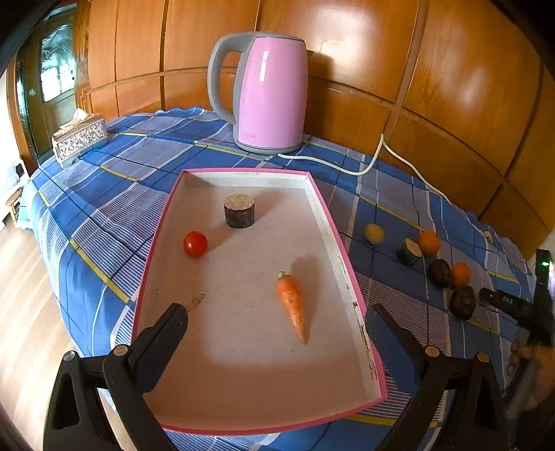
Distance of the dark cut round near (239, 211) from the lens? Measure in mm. 223 mm.
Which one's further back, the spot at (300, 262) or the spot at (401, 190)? The spot at (401, 190).
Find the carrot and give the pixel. (292, 305)
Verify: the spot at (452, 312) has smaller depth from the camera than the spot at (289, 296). No.
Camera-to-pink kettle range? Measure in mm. 297 mm.
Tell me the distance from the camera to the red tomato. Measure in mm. 196 mm.
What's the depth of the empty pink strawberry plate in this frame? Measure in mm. No empty pink strawberry plate in this image.
